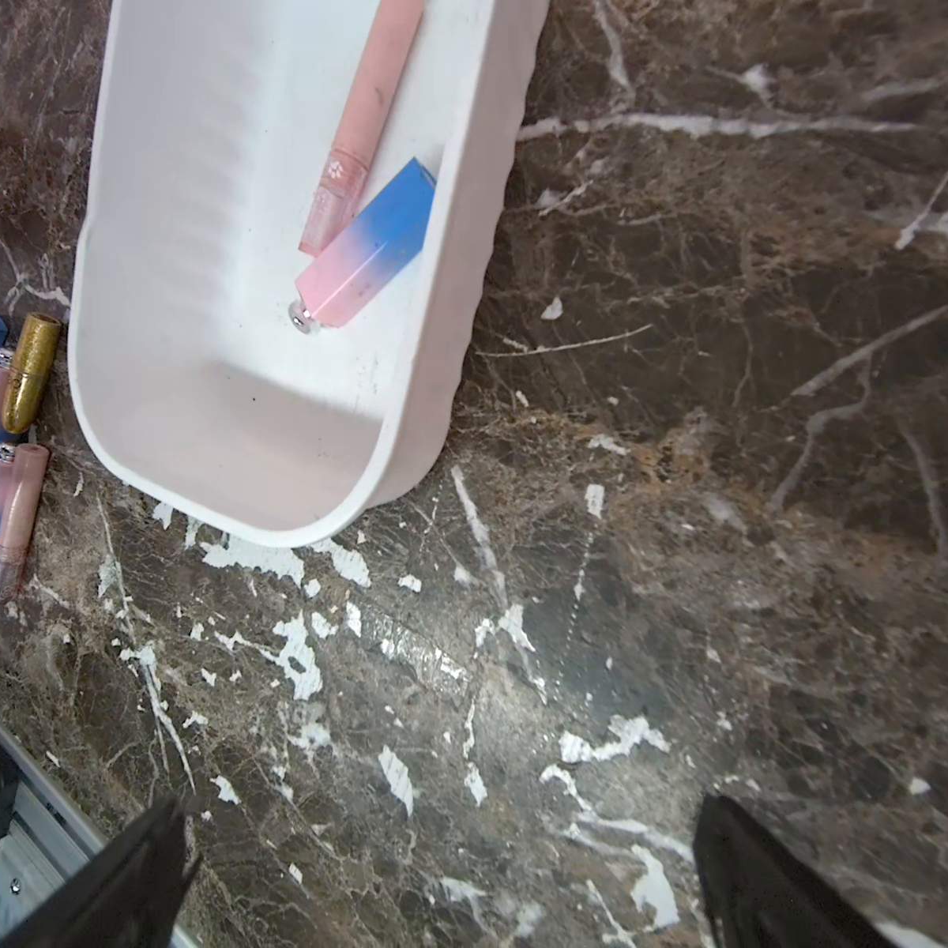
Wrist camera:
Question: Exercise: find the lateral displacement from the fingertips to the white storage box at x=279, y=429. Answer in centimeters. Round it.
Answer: left 8 cm

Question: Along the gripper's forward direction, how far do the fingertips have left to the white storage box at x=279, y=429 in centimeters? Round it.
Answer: approximately 18 cm

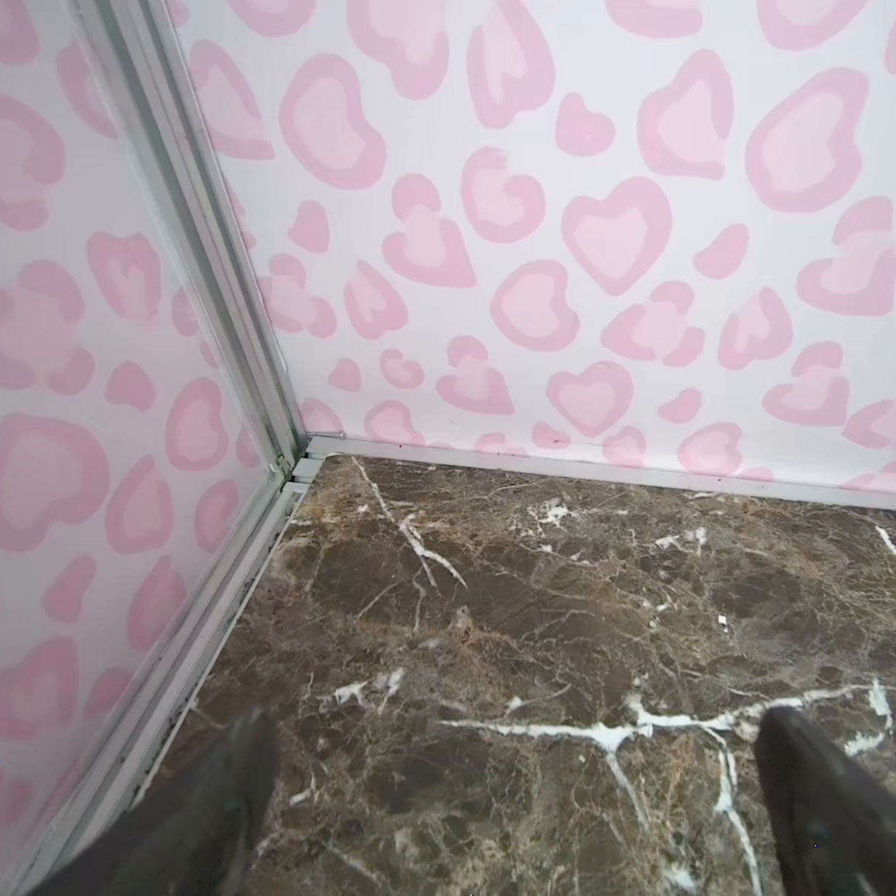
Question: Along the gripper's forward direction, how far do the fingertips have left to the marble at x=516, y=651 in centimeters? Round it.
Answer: approximately 18 cm

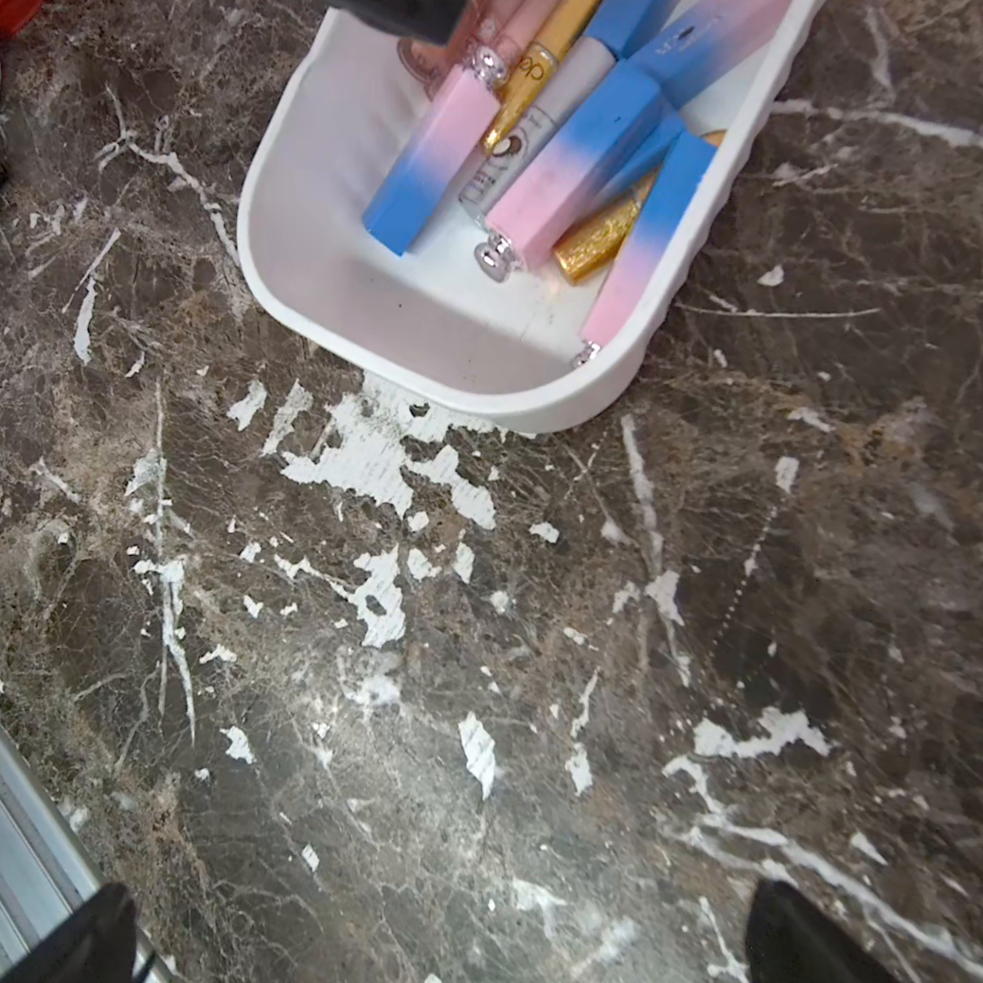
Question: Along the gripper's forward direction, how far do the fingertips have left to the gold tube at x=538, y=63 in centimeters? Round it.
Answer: approximately 25 cm

